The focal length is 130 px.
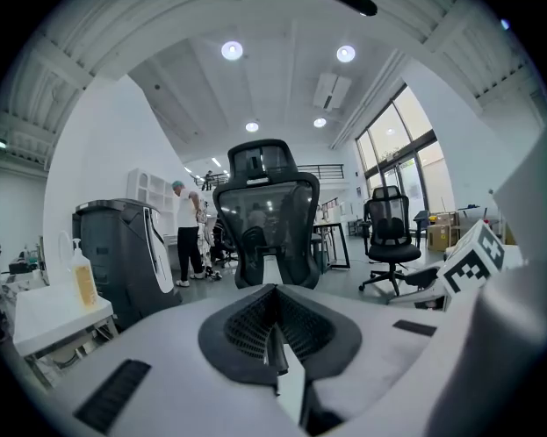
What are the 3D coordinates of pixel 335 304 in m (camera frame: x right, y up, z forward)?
(0.037, -0.051, 0.067)

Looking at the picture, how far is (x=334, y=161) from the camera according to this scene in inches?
237.99

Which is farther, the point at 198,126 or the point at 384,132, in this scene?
the point at 198,126

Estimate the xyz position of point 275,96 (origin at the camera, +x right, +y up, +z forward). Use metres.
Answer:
(0.064, 4.659, 4.021)

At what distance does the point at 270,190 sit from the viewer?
575 millimetres

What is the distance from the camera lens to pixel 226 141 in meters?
5.451

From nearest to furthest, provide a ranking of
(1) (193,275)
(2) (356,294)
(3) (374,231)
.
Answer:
(2) (356,294) → (3) (374,231) → (1) (193,275)

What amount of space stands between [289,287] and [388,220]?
1743 millimetres

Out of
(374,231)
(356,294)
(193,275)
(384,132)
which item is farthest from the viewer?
(384,132)

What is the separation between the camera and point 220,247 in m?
2.968

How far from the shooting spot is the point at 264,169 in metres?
0.521

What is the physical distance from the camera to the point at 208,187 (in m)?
5.856

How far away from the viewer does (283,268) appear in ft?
2.051

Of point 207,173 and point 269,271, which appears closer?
point 269,271

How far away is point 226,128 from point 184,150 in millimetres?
2325

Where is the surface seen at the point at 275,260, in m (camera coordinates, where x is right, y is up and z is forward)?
(0.008, -0.202, 0.621)

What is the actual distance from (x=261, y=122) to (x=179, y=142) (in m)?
3.992

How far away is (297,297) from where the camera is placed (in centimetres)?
8.2

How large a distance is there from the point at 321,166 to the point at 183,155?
6.842m

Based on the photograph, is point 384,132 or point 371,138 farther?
point 371,138

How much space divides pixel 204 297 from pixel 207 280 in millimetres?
623

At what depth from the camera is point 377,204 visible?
54.28 inches

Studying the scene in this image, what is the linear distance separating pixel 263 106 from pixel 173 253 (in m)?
5.875
